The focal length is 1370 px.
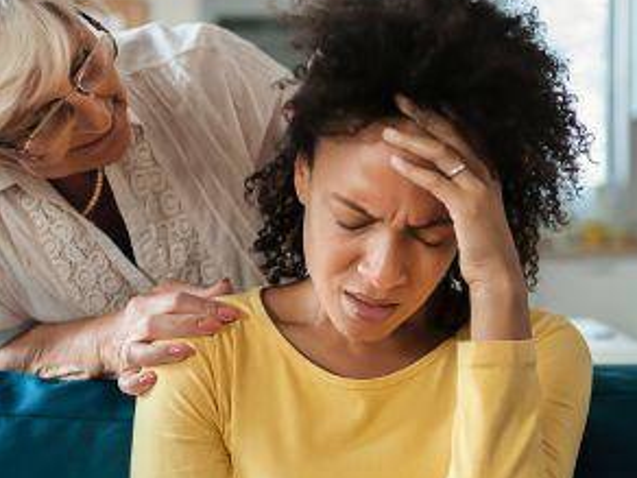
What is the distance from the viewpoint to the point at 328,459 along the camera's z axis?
123 centimetres

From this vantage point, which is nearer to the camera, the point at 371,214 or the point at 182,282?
the point at 371,214

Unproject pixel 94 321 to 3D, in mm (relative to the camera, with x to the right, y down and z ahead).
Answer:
(-248, 92, 1533)

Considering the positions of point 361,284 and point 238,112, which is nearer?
point 361,284

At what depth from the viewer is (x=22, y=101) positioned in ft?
4.67

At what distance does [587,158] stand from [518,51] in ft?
0.48

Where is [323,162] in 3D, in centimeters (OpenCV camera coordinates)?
(1, -7, 124)

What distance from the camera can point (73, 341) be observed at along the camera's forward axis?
1.53m

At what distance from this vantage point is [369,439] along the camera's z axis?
4.07 feet

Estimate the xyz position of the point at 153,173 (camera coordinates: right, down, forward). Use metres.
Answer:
(-0.20, -0.08, 1.72)

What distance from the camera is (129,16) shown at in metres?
4.80

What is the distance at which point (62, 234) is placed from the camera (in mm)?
1667

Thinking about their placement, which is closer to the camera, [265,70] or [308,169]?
[308,169]

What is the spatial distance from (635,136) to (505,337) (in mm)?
6126

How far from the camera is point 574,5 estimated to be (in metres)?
7.32

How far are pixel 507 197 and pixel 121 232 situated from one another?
64 cm

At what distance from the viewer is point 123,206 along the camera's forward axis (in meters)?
1.69

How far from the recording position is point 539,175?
1.26 m

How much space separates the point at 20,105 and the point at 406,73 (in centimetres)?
45

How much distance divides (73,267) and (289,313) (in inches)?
17.6

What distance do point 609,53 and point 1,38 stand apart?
20.5 ft
